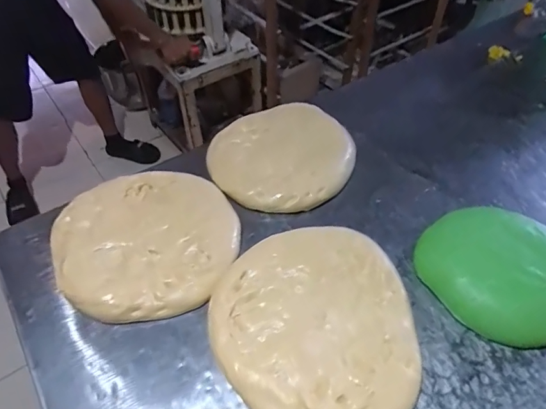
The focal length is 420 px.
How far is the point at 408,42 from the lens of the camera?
8.324ft

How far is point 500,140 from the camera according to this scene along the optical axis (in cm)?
81.8

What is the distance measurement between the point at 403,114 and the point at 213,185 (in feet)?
1.423

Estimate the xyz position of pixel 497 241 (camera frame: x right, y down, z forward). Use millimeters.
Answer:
(317, 52, 589)

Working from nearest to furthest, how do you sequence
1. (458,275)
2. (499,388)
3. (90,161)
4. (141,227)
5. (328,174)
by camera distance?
1. (499,388)
2. (458,275)
3. (141,227)
4. (328,174)
5. (90,161)

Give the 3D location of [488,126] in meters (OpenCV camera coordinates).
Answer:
(0.438, -0.158, 0.851)

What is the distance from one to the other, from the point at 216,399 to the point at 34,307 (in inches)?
11.64

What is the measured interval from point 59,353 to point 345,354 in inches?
14.61

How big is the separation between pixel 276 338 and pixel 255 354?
3.5 cm

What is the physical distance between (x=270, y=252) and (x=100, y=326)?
0.822 feet

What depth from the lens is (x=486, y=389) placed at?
1.681 ft

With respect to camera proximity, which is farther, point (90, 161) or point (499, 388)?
point (90, 161)

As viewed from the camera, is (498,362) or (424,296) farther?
(424,296)

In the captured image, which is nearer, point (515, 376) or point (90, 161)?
point (515, 376)

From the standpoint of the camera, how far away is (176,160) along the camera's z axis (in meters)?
0.792

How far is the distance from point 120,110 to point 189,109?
0.557 metres

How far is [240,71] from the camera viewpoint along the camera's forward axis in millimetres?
1789

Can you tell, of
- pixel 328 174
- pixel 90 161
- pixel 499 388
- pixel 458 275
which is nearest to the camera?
pixel 499 388

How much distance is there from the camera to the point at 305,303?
1.836ft

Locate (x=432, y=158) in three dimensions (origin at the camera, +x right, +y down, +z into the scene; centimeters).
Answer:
(30.0, -8.6, 78.7)

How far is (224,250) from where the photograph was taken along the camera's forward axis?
2.026 ft

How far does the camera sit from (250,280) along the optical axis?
1.904 feet

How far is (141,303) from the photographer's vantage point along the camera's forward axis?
56.1 cm
